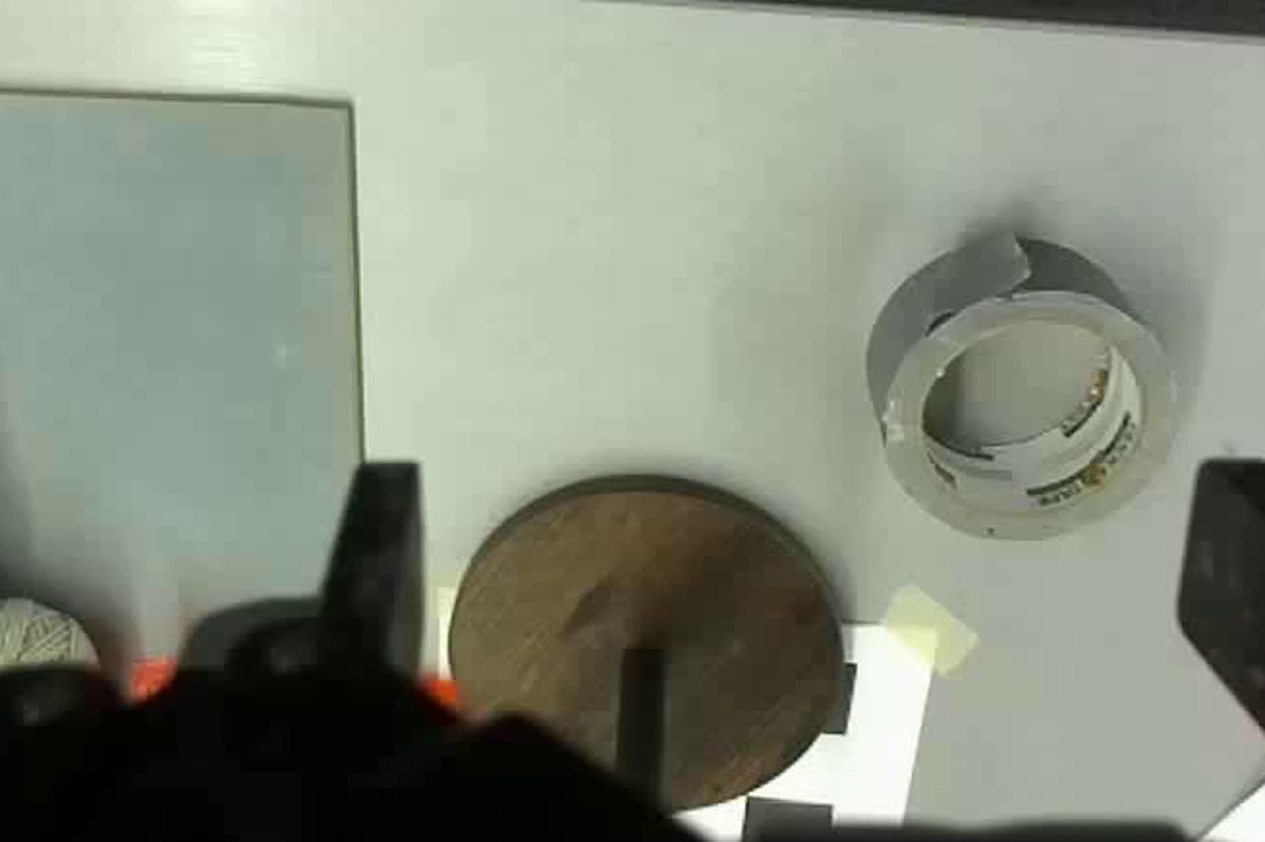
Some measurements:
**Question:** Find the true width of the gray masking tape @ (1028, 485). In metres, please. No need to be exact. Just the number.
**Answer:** 0.10

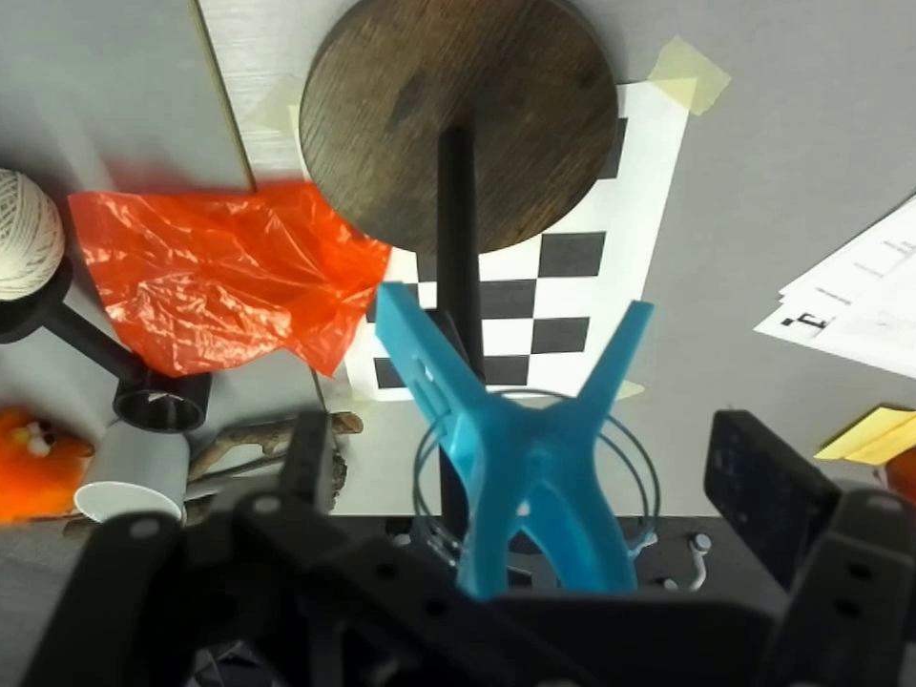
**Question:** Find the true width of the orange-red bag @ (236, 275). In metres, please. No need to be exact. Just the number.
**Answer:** 0.19

